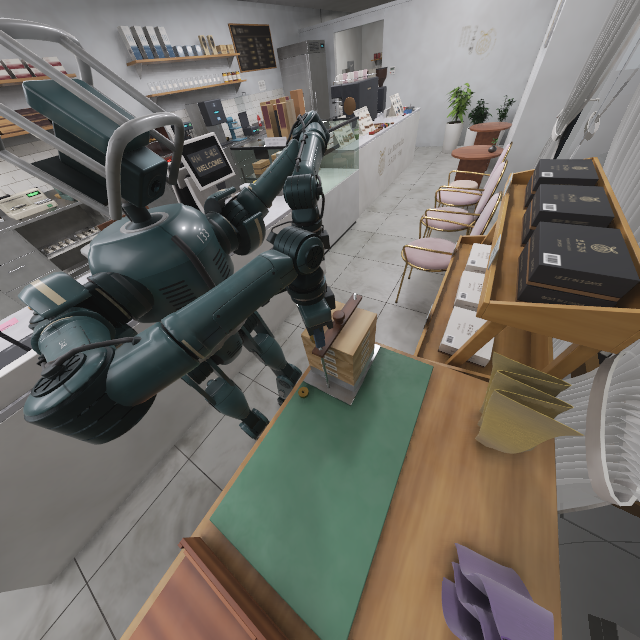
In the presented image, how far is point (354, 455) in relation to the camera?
568mm

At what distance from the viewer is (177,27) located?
3500mm

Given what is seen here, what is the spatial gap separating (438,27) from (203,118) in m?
4.677

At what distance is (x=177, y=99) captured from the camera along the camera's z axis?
3.769 meters

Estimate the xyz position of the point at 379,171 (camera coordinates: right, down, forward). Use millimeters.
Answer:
(925, -2310, 3538)

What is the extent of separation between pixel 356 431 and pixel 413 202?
12.505 ft

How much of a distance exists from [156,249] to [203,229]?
118 millimetres

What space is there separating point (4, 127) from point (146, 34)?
226.7cm

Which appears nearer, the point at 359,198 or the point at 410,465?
the point at 410,465

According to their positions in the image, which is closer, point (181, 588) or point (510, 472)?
point (181, 588)

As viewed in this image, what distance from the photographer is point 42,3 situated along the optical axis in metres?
2.509

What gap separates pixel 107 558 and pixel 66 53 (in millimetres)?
5085

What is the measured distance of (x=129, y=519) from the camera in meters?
1.247

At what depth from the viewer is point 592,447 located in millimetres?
465

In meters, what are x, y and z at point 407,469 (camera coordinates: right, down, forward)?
(0.209, 0.357, 0.543)

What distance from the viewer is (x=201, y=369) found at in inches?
31.11

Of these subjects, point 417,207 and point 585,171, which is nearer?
point 585,171

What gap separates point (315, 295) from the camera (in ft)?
1.227

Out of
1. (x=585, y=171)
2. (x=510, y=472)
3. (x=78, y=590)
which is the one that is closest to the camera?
(x=510, y=472)

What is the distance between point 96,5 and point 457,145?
6.373 metres

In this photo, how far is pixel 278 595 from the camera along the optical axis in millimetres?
435

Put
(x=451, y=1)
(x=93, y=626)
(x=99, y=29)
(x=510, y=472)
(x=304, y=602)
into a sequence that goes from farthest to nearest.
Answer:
(x=451, y=1), (x=99, y=29), (x=93, y=626), (x=510, y=472), (x=304, y=602)

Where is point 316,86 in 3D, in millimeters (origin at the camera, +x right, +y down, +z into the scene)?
(-80, -5314, 5178)
